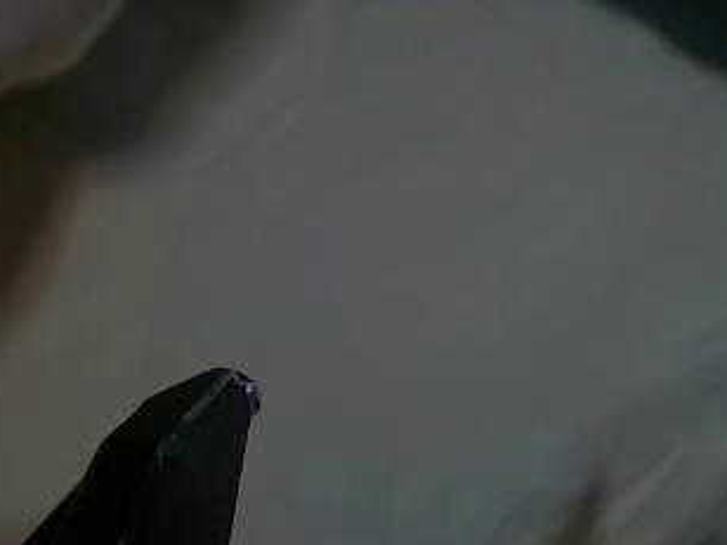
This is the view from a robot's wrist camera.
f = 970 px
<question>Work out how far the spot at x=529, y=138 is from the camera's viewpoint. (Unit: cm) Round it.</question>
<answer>18 cm</answer>
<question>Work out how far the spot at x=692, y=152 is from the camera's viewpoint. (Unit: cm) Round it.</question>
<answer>19 cm</answer>
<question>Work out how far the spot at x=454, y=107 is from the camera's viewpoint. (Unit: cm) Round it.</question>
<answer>18 cm</answer>
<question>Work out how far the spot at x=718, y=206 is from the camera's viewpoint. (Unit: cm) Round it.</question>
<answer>18 cm</answer>
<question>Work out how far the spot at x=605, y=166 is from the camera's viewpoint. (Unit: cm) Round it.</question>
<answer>18 cm</answer>
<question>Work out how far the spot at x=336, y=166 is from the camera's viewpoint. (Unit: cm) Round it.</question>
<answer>17 cm</answer>
